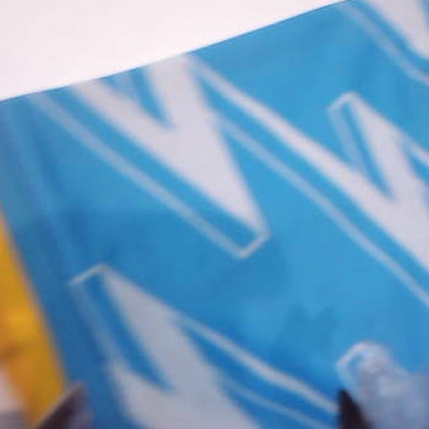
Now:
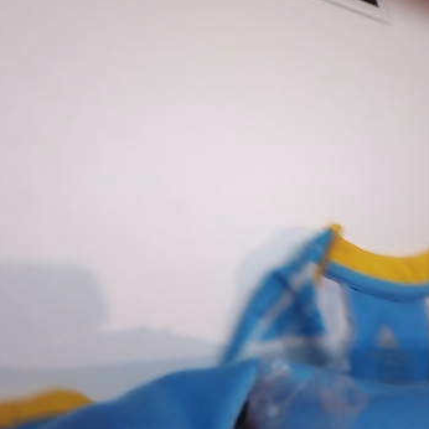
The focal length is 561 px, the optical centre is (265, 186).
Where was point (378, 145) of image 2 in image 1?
out of view
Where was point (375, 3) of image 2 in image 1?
out of view
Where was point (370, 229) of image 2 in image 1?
out of view
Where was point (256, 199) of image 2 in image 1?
out of view
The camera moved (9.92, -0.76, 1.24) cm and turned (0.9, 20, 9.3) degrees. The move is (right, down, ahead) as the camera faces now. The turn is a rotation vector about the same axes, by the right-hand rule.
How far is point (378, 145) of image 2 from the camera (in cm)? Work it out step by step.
Same point in image 1: out of view, so can't triangulate
Depth by eye ≈ 39.8 cm
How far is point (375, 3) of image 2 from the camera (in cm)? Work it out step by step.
Same point in image 1: out of view, so can't triangulate
Depth by eye ≈ 47.3 cm
